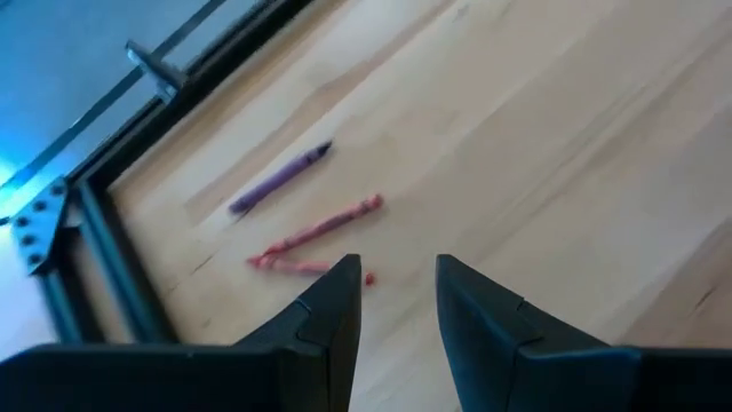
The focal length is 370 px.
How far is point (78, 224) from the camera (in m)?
0.296
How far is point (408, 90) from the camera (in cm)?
27.0
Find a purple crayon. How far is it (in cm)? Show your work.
Position in the image: (280, 177)
Edge pixels: (230, 214), (329, 141)
Size in pixels = √((329 - 230)² + (214 - 141)²) = 123 px
True size ≈ 9.3 cm
Distance from the camera = focal length × true size / size in pixels = 370 × 9.3 / 123 = 28.0 cm
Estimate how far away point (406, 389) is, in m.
0.220
